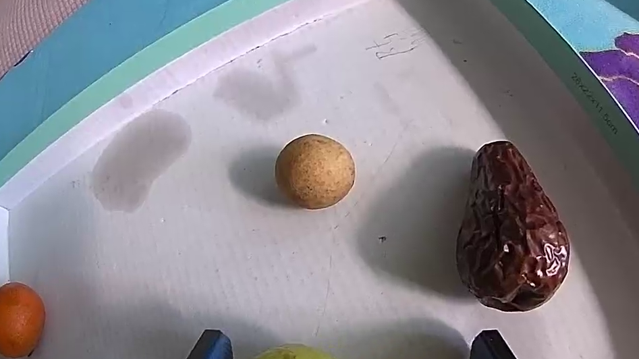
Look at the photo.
Ignore everything else; how wide is the small tan ball-shaped fruit located at 314,169, in inches? Number only. 1.0
dist the small tan ball-shaped fruit located at 314,169 to the tray located at 149,226, in inches? Number only. 3.3
Estimate how far from the lens the tray is. Use inches. Number only. 6.4
How far is the small tan ball-shaped fruit located at 314,169 from me, looking through this camera, in inches? Number only. 5.1
